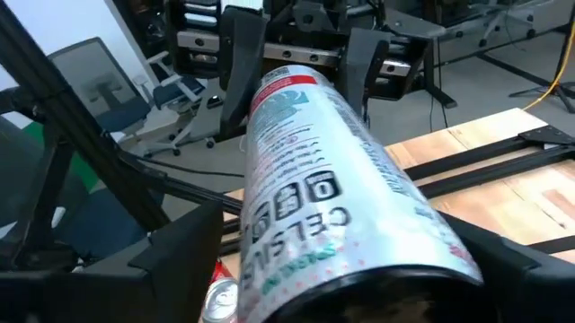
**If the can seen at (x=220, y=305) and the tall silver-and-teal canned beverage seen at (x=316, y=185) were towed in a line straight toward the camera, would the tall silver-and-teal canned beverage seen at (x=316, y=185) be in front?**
yes

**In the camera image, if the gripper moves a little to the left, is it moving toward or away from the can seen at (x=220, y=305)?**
toward

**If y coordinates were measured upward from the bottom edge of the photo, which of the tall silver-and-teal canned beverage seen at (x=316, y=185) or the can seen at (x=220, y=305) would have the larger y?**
the tall silver-and-teal canned beverage

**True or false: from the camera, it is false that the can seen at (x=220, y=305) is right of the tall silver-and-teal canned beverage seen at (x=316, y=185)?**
true

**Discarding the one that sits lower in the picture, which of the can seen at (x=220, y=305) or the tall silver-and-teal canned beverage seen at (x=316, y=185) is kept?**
the tall silver-and-teal canned beverage

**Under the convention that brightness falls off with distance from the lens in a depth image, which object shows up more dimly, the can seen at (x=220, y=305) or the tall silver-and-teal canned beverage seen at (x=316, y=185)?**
the can

